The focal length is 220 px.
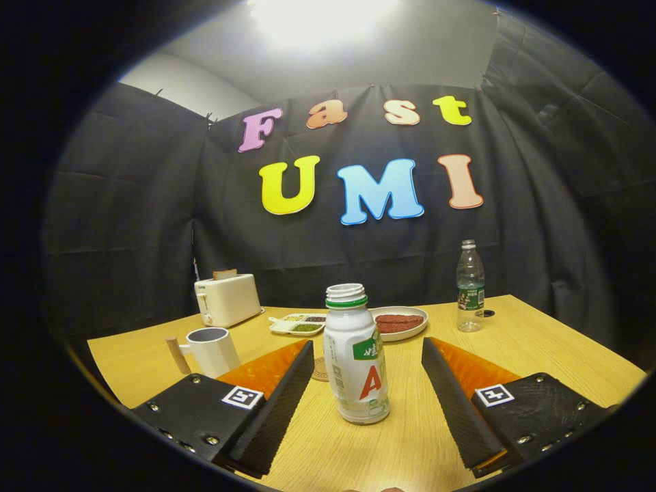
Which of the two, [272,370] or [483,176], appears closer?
[272,370]

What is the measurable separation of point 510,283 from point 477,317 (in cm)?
52.9

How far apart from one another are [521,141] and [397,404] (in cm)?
120.4

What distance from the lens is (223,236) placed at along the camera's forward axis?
109.9 centimetres

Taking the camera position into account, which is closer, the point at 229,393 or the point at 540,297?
the point at 229,393

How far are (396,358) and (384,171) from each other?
32.96 inches

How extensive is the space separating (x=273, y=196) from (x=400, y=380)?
989 millimetres

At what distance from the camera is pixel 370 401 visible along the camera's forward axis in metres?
0.169

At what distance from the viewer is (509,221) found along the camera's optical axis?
0.702 m

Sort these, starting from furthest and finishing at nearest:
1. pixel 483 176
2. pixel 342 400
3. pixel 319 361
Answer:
pixel 483 176
pixel 319 361
pixel 342 400

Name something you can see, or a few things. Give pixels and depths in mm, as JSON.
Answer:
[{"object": "bottle", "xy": [356, 355], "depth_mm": 170}, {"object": "cup", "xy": [211, 350], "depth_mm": 266}]

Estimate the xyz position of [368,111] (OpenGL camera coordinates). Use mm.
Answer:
(170, 802, -953)

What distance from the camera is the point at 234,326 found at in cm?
63.7

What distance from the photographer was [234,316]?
2.103 ft

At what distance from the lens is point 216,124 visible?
4.096 ft

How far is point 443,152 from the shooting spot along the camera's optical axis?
83.7 cm

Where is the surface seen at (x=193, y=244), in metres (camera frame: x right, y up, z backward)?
(-0.806, 0.016, -1.163)

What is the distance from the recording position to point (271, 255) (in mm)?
1010
